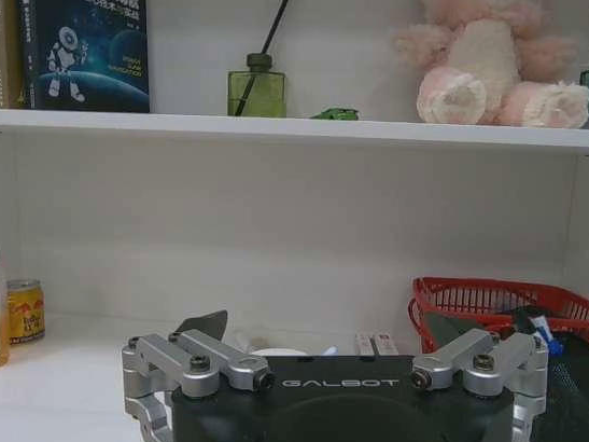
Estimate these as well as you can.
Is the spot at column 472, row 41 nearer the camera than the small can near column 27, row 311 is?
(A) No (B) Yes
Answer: B
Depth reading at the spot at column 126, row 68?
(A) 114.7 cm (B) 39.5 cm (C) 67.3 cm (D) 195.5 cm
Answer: C
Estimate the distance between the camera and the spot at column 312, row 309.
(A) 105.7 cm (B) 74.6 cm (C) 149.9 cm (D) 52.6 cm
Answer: B
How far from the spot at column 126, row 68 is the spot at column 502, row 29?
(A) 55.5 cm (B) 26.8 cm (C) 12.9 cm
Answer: A
